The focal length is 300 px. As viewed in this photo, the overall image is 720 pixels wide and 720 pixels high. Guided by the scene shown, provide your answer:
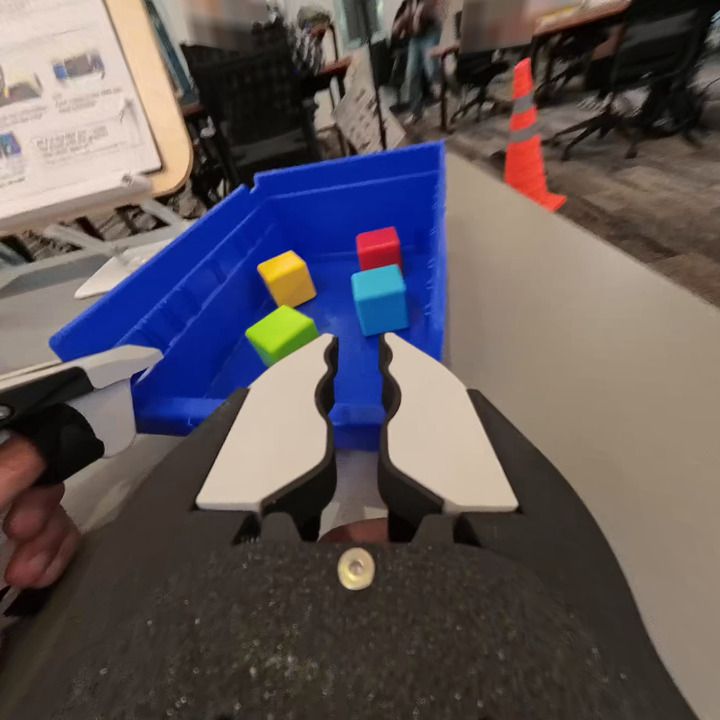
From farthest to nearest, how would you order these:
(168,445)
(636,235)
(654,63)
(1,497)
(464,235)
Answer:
(654,63), (636,235), (464,235), (168,445), (1,497)

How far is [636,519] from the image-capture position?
0.462ft

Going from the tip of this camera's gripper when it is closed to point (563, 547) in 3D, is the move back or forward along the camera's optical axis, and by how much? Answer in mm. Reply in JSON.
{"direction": "back", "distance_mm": 87}

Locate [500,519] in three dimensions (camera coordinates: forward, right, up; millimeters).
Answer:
(61, 28, -32)

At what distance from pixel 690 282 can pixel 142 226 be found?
4.434 m

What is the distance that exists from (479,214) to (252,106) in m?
1.678

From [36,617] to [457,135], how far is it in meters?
4.457

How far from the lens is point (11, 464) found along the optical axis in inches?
5.45

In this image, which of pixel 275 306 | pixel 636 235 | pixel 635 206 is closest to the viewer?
pixel 275 306

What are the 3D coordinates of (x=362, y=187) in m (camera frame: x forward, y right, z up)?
(0.323, 0.003, 0.185)

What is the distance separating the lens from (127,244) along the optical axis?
63.4cm

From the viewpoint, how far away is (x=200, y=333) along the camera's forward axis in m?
0.254

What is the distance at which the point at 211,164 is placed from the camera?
80.63 inches

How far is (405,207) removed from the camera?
0.327 metres

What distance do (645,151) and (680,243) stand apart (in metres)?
1.321

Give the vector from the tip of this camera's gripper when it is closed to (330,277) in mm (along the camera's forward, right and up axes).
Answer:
(206, -33, 86)

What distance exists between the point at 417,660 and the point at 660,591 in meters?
0.151

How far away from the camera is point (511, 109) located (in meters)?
3.724

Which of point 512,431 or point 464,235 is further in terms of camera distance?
point 464,235

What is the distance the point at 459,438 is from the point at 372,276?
0.192 metres

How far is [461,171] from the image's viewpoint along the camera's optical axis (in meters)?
0.522

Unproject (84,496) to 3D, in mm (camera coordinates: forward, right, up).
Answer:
(214, -195, -97)

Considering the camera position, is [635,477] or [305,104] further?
[305,104]

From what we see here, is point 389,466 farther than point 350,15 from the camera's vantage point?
No

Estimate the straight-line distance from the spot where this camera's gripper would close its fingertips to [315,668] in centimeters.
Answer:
11.5

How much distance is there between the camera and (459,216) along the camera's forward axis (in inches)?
15.82

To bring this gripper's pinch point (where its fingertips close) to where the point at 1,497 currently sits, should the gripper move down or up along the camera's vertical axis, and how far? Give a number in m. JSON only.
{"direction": "down", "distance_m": 0.071}
